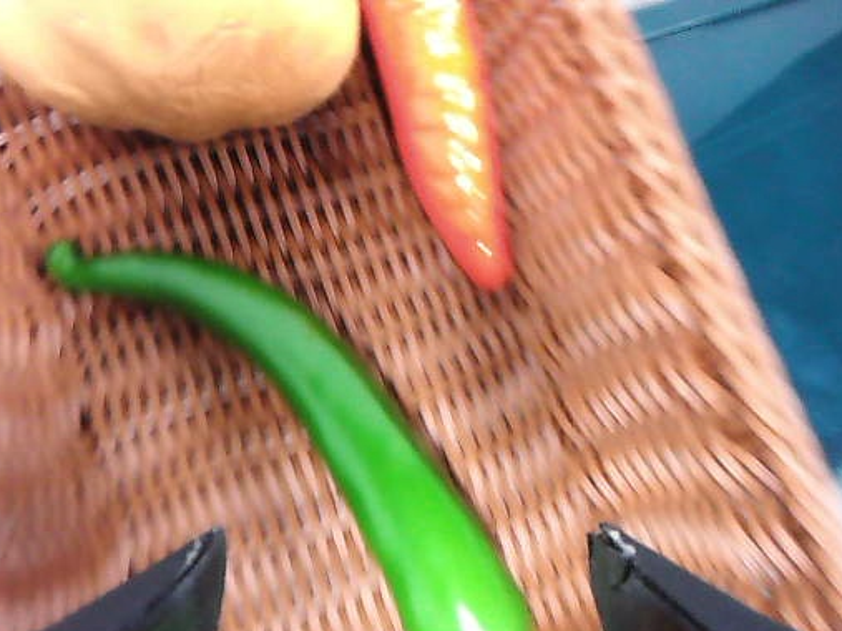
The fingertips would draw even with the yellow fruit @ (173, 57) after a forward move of 8.1 cm.
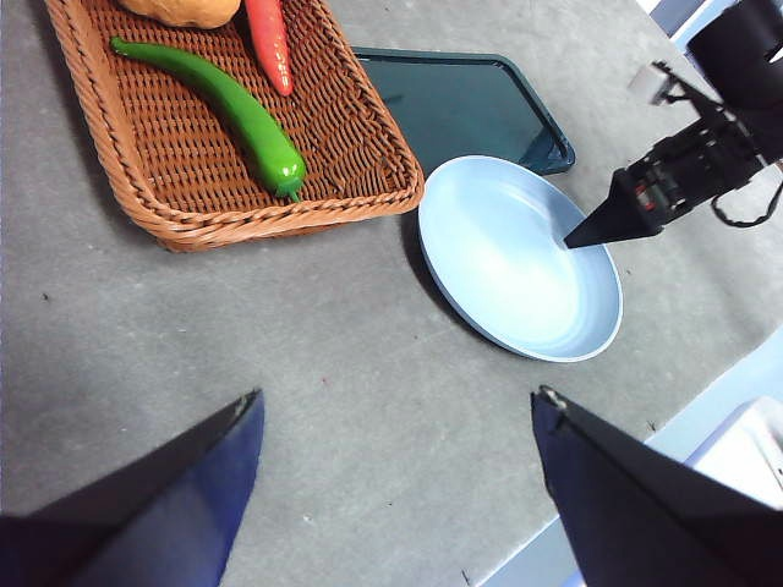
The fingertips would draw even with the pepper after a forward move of 28.5 cm.
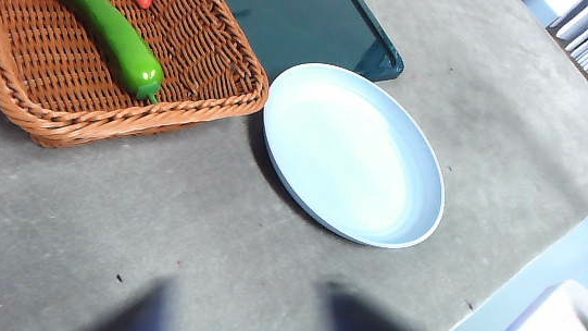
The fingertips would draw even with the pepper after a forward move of 28.1 cm.
